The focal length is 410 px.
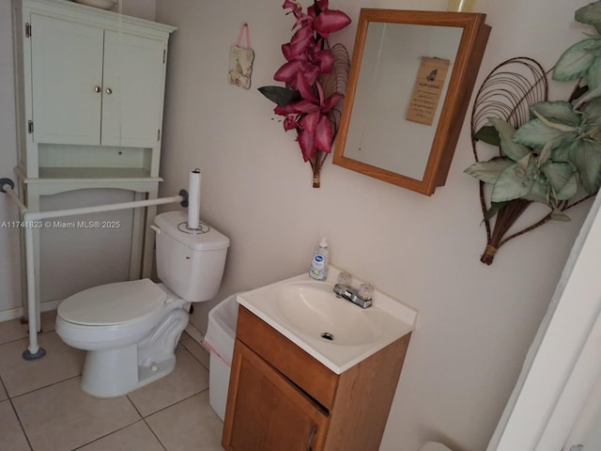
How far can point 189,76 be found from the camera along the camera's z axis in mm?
2193

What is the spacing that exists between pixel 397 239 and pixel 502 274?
36cm

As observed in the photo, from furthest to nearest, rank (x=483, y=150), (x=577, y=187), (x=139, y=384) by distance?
(x=139, y=384)
(x=483, y=150)
(x=577, y=187)

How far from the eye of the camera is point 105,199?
2.40m

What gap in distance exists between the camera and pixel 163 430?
1.80 meters

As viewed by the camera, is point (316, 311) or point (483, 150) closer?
point (483, 150)

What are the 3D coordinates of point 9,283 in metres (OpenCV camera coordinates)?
(-1.60, 0.32, 2.26)

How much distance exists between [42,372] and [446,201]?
2.01m

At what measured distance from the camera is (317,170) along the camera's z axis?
5.30ft

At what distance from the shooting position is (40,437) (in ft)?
5.44

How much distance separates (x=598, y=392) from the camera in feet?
1.96

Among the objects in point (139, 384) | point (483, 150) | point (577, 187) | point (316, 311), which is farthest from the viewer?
point (139, 384)

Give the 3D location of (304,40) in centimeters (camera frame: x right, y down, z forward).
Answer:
(1, -65, 143)

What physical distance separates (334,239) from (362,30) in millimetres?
747

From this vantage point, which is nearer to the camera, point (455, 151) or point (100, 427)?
point (455, 151)

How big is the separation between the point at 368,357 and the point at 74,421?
1363mm

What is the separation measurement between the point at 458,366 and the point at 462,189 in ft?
1.85

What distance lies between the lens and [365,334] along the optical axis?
1.37 m

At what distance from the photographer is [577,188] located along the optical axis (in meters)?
0.96

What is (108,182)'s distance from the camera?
7.13 ft

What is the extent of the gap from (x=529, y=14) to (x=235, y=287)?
5.45 ft

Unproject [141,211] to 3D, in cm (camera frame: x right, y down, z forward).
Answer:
(-96, -8, 248)
